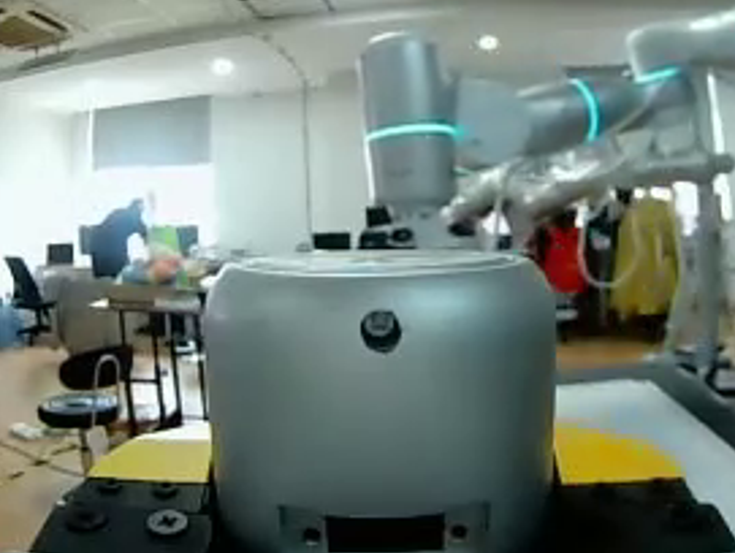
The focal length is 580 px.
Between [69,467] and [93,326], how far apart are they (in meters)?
2.189

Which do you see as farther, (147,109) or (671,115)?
(147,109)

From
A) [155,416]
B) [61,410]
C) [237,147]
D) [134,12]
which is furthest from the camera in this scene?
[237,147]

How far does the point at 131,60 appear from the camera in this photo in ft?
14.026

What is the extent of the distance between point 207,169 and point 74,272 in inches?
69.12

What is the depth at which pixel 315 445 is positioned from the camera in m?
0.073

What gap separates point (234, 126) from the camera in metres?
5.203

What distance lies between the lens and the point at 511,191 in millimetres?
1810

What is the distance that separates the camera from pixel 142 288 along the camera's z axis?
2307 mm

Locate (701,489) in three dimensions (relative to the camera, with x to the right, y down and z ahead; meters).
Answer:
(0.293, 0.206, 0.432)

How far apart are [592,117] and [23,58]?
16.915ft

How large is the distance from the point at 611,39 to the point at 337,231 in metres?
2.996

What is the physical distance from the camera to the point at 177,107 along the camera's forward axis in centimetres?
522.3

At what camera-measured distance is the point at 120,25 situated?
3.826 m

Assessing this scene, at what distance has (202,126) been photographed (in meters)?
5.223

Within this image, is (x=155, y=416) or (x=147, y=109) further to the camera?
(x=147, y=109)

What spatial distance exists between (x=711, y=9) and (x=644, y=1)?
613mm

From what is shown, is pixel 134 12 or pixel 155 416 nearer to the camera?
pixel 155 416

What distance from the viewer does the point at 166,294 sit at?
90.12 inches

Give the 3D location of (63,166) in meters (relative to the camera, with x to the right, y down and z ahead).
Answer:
(-3.379, -1.093, 5.652)

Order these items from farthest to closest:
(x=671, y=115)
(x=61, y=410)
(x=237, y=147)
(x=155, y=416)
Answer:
(x=237, y=147)
(x=155, y=416)
(x=61, y=410)
(x=671, y=115)

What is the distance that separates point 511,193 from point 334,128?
11.734 ft

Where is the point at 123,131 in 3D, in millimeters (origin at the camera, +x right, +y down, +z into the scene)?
(-2486, -1386, 5306)
